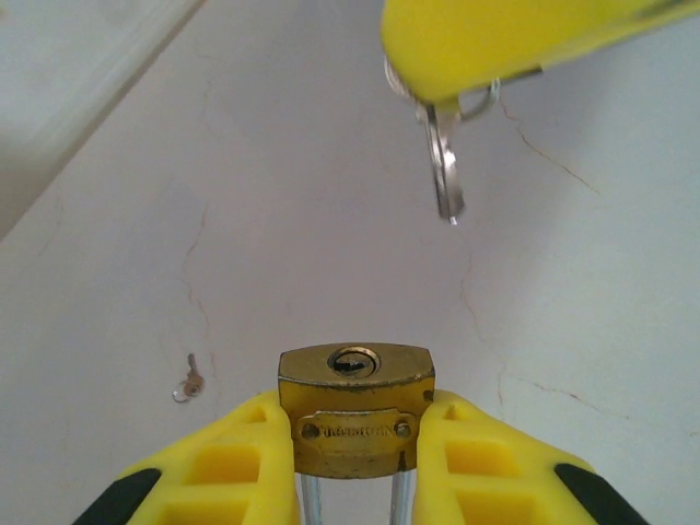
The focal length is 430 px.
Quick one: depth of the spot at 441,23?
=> I'd say 0.060 meters.
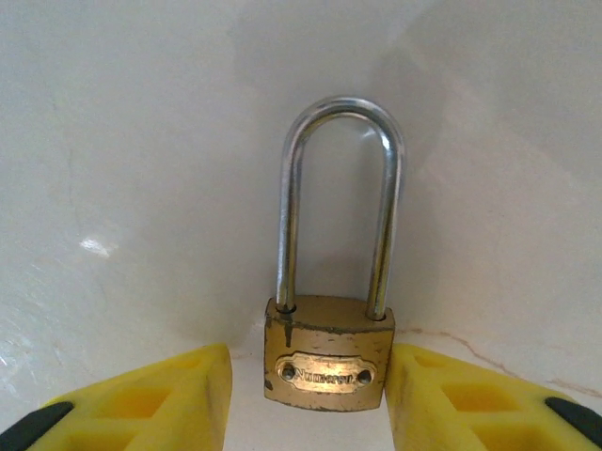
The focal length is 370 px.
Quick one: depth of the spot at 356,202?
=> I'd say 0.081 meters.
